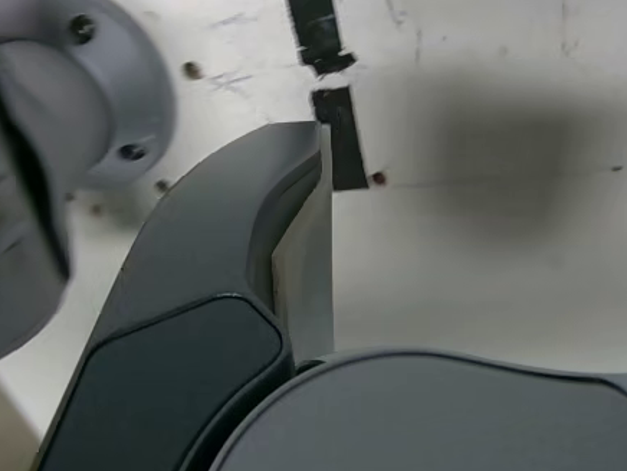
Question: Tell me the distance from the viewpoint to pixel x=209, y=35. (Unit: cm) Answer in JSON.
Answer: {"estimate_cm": 24.2}

